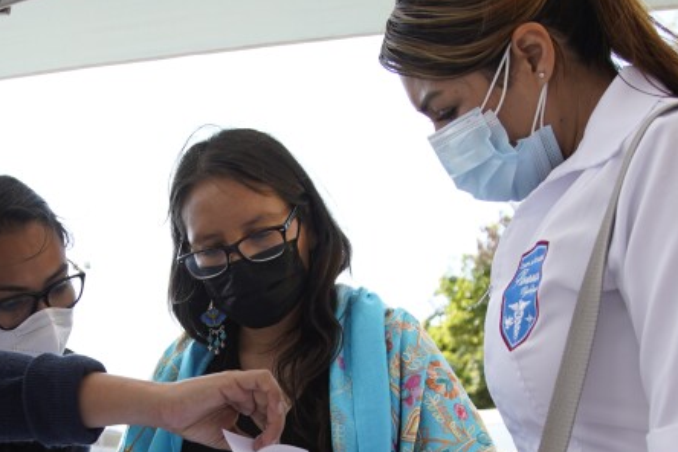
depth to the blue surgical mask located at (495, 151): 1.34 m
the blue surgical mask located at (495, 151) real width: 0.15 m
